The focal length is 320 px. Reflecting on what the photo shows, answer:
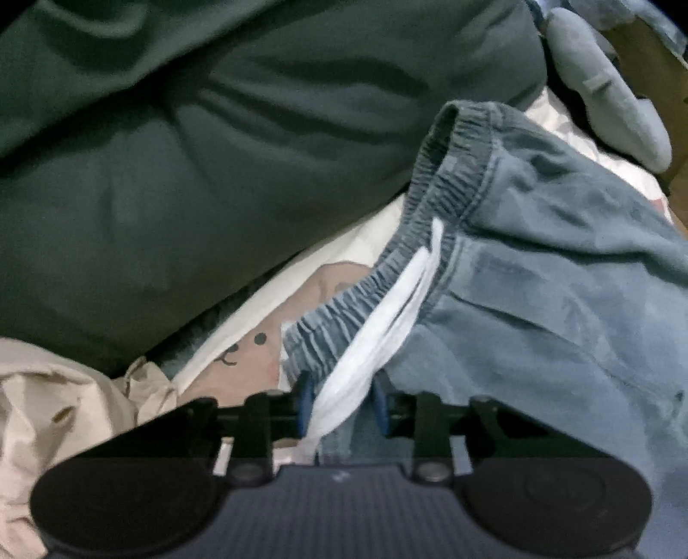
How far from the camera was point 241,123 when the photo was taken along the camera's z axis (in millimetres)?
166

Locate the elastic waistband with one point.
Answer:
(448, 171)

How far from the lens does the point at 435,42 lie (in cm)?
19.3

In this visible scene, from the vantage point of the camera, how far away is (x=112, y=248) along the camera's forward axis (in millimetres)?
147

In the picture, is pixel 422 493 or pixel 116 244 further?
pixel 116 244

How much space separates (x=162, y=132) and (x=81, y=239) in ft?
0.25

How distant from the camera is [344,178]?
23.1 centimetres

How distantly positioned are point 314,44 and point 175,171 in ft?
0.39

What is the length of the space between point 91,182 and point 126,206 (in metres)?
0.03

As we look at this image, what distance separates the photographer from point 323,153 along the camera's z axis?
0.21 metres

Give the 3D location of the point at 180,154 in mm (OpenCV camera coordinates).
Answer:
(-98, -86, 156)

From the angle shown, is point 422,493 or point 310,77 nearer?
point 422,493

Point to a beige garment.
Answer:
[55,413]

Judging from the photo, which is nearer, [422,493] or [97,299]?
[422,493]

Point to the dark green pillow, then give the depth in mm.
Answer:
[193,150], 160 mm

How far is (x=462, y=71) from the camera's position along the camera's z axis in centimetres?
22.2

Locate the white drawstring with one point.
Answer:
[387,327]

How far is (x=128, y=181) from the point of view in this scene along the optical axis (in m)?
0.14

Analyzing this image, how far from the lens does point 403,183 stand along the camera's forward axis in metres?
0.27

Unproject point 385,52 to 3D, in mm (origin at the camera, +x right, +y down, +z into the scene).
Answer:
(29, -181, 181)

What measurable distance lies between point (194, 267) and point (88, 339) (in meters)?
0.09
